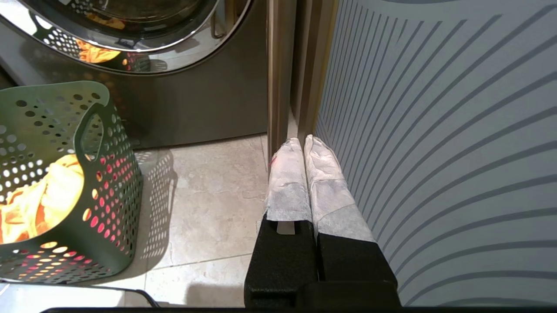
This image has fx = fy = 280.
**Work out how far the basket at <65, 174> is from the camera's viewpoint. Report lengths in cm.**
Maybe 64.6cm.

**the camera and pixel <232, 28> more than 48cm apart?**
Yes.

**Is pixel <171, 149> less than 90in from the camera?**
Yes.

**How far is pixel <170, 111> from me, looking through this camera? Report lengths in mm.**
Roughly 793mm from the viewpoint.

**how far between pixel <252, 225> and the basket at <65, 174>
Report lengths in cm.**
Somewhere around 46.3cm.

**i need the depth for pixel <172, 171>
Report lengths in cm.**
Its depth is about 86.7cm.

